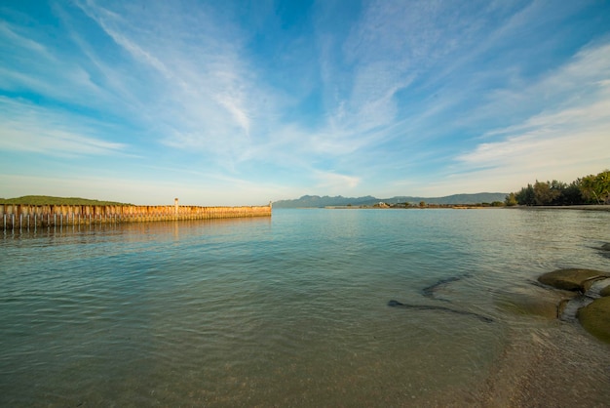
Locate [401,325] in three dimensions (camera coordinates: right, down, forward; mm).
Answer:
(2554, 3196, 6605)

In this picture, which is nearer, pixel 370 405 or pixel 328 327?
pixel 370 405

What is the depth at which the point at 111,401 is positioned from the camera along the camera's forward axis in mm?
3943

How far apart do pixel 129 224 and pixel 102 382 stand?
148 ft

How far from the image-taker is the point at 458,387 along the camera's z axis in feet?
14.0

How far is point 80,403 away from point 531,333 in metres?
9.32

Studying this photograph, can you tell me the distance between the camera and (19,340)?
5.84 metres

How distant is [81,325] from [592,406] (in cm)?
1065

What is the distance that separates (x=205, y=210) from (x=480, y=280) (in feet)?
188

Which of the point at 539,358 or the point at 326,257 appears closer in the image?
the point at 539,358

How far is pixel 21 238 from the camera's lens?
2319 centimetres

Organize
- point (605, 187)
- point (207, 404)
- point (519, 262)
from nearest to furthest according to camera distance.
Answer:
point (207, 404)
point (519, 262)
point (605, 187)

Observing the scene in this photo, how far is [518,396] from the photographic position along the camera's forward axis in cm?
405

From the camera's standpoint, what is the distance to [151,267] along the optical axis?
42.8 feet

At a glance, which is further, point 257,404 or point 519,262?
point 519,262

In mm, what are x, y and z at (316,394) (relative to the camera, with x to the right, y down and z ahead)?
(184, 3125, 4113)

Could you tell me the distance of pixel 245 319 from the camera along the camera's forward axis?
6.98 metres

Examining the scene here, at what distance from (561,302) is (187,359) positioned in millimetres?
11135

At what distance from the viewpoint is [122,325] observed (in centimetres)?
659

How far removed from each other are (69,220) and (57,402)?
43403 mm

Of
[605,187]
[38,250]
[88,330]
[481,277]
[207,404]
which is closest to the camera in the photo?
[207,404]

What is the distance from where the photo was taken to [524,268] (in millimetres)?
12523

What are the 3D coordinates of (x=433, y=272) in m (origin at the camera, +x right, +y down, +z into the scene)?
(6.18, 3.31, 12.09)
